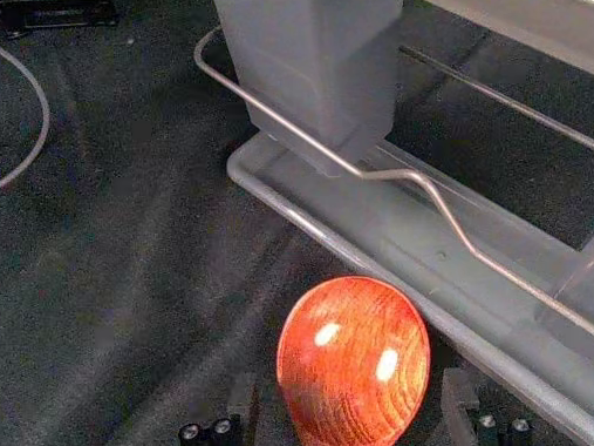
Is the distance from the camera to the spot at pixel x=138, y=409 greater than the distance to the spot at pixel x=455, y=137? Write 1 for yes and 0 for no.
0
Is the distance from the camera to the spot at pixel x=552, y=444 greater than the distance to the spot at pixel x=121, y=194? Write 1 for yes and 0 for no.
0
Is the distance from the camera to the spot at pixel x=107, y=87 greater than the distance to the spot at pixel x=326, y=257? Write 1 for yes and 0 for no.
1
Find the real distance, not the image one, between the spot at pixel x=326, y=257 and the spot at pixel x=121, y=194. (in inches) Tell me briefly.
It's about 4.8 in.
